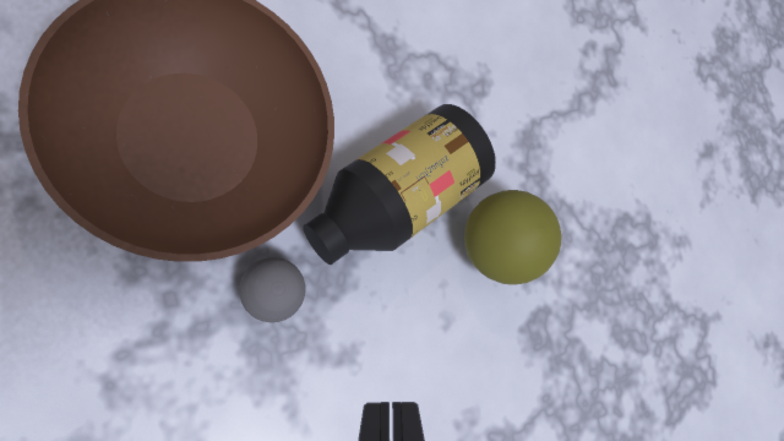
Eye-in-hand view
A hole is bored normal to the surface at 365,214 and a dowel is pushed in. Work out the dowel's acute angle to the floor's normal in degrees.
36 degrees
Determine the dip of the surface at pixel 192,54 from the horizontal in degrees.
37 degrees
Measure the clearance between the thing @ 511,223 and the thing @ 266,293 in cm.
11.5 centimetres
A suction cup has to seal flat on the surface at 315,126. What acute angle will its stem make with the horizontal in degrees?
30 degrees
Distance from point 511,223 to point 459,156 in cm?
5.5 centimetres
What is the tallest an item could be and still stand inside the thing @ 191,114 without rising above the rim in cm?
4.3 centimetres
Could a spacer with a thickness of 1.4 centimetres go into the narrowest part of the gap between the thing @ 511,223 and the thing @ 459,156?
No
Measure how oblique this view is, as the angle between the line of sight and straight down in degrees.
22 degrees
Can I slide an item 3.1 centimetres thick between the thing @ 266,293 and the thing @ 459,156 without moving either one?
No
